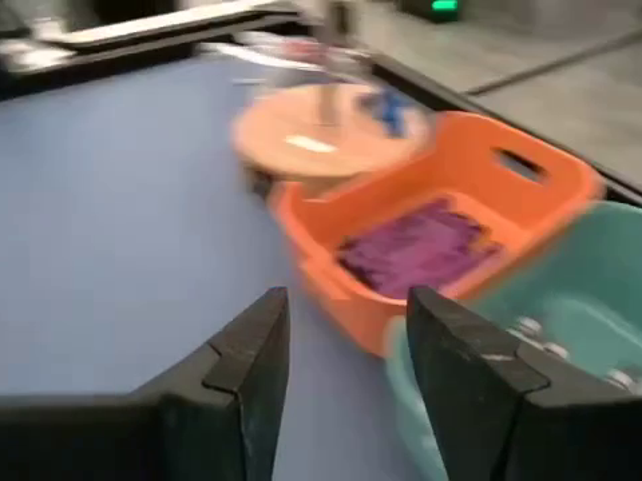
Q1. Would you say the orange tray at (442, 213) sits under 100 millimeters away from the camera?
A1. Nope

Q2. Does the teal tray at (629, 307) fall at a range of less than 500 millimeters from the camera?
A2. Yep

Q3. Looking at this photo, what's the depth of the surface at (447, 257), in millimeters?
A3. 256 millimeters.

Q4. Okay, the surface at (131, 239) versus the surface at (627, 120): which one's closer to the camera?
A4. Going with the surface at (131, 239).

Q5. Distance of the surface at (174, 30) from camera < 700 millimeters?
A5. Yep

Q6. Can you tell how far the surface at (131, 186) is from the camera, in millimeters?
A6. I'd estimate 327 millimeters.

